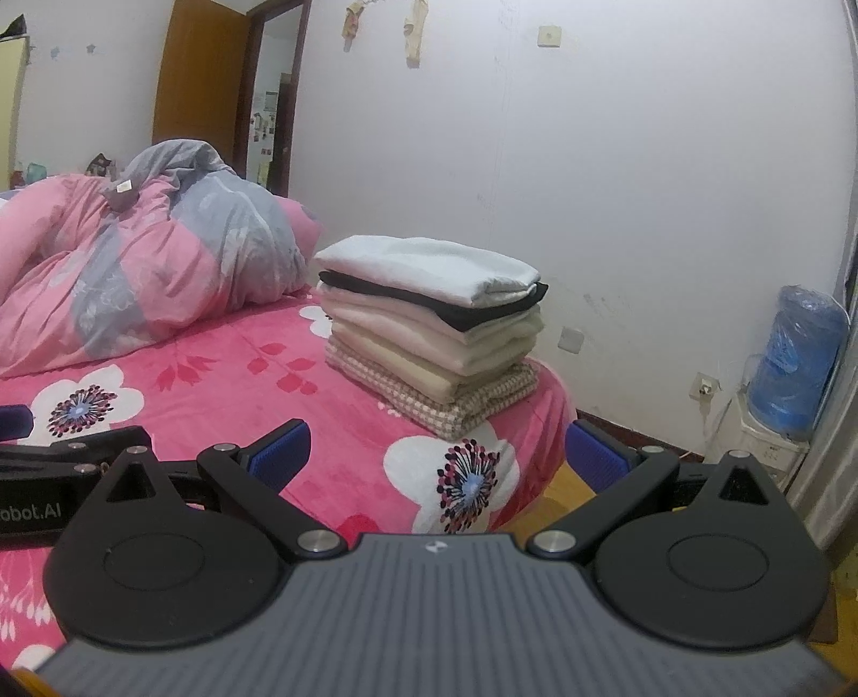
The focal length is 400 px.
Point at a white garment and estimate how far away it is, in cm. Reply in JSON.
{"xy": [457, 274], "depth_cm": 47.7}
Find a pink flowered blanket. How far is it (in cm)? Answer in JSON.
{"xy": [236, 376], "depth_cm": 58.8}
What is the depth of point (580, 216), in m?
1.255
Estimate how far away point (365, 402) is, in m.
0.568
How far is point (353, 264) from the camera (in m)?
0.539
